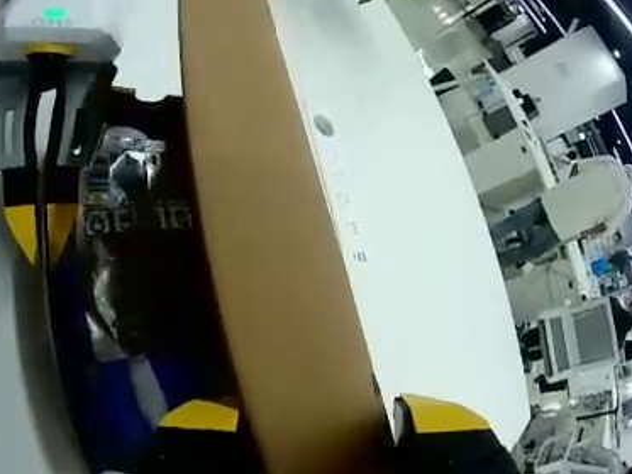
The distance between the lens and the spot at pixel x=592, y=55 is 3797mm.
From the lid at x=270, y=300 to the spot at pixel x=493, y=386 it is 731mm.
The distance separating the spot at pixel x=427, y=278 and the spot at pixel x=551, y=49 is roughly 6006mm.
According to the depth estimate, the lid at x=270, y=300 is 99mm from the camera.
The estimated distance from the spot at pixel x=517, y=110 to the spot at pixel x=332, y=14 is 2930mm.
